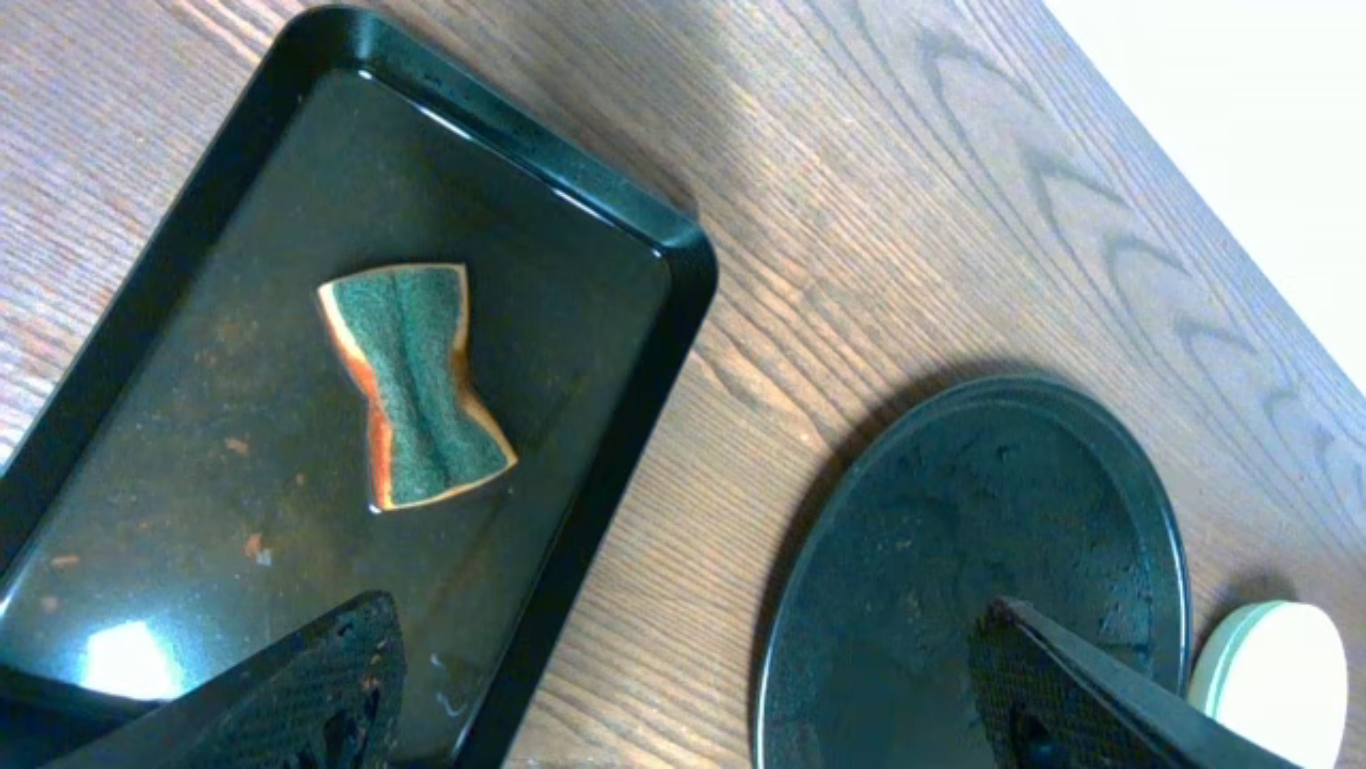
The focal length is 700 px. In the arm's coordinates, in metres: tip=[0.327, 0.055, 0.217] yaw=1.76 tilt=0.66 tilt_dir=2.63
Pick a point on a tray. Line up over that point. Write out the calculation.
Tray: pixel (193, 535)
Spot straight below the gripper: (460, 482)
Error right in the image ≈ -0.091 m
Error up in the image ≈ -0.019 m
Image right, in the arm's axes = (cos(yaw), sin(yaw)) = (cos(1.76), sin(1.76)) = (-0.188, 0.982)
Image up, in the arm's axes = (-sin(yaw), cos(yaw)) = (-0.982, -0.188)
Move = error right * image right + error up * image up = -0.091 * (-0.188, 0.982) + (-0.019) * (-0.982, -0.188) = (0.036, -0.086) m
Target = tip + move = (0.327, 0.055) + (0.036, -0.086) = (0.363, -0.031) m
Length of the move = sqrt(0.036^2 + (-0.086)^2) = 0.093 m
Lined up to begin with (within 0.02 m)? 0.093 >= 0.02, so no
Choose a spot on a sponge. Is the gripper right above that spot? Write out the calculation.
Sponge: pixel (395, 308)
Spot straight below the gripper: (460, 482)
Error right in the image ≈ -0.025 m
Error up in the image ≈ 0.067 m
Image right, in the arm's axes = (cos(yaw), sin(yaw)) = (cos(1.76), sin(1.76)) = (-0.188, 0.982)
Image up, in the arm's axes = (-sin(yaw), cos(yaw)) = (-0.982, -0.188)
Move = error right * image right + error up * image up = -0.025 * (-0.188, 0.982) + 0.067 * (-0.982, -0.188) = (-0.061, -0.037) m
Target = tip + move = (0.327, 0.055) + (-0.061, -0.037) = (0.266, 0.018) m
Length of the move = sqrt((-0.061)^2 + (-0.037)^2) = 0.071 m
Lined up (within 0.02 m)? 0.071 >= 0.02, so no
